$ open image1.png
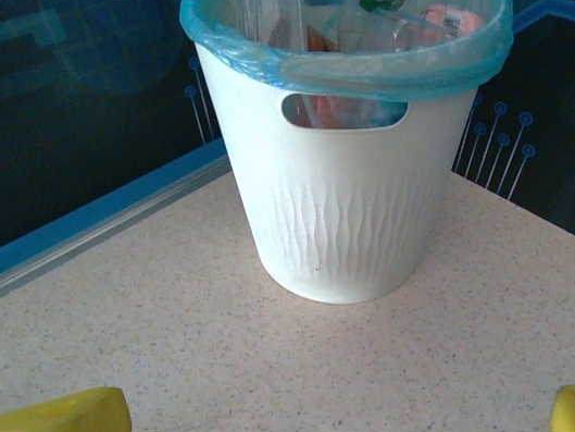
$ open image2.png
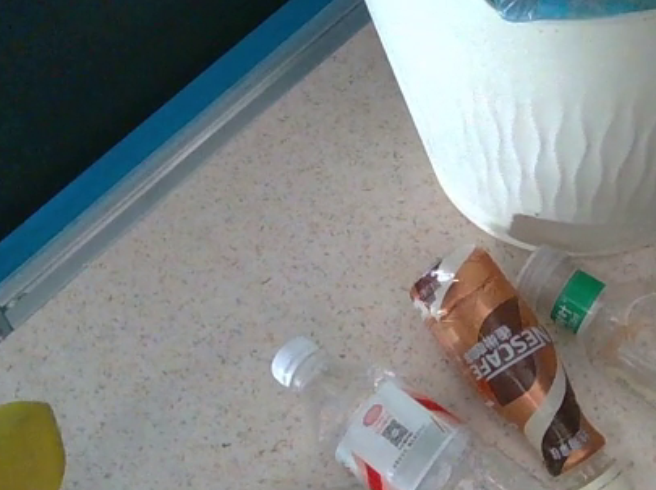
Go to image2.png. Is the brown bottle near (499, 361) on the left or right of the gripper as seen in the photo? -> To reach the brown bottle near (499, 361), the hand has to go right.
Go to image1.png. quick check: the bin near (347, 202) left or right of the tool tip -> For alignment with the bin near (347, 202), the direction of travel is right.
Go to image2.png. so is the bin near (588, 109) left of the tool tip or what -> nope
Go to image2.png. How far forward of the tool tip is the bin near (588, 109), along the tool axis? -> The forward offset of the bin near (588, 109) from the gripper's fingertips along the gripper's pointing direction is 18.7 centimetres.
